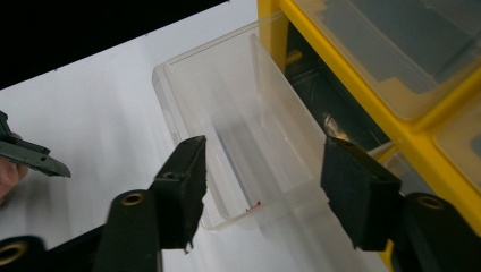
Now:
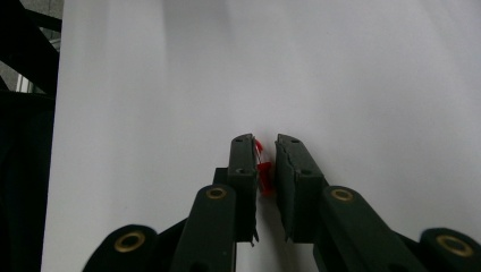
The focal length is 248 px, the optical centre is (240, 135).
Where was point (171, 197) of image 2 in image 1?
out of view
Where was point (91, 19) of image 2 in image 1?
out of view
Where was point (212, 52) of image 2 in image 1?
out of view
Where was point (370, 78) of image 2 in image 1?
out of view
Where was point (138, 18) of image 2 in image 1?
out of view
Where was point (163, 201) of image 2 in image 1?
out of view
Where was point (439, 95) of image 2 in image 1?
out of view
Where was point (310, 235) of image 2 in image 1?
on the gripper
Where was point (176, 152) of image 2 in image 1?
out of view
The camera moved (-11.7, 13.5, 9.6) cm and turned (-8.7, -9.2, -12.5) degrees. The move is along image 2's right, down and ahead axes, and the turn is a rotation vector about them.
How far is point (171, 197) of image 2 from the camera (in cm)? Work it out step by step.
In image 1: out of view, so can't triangulate
Estimated depth ≈ 11.9 cm
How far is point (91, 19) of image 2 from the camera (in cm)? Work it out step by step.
In image 1: out of view, so can't triangulate
Estimated depth ≈ 17.3 cm
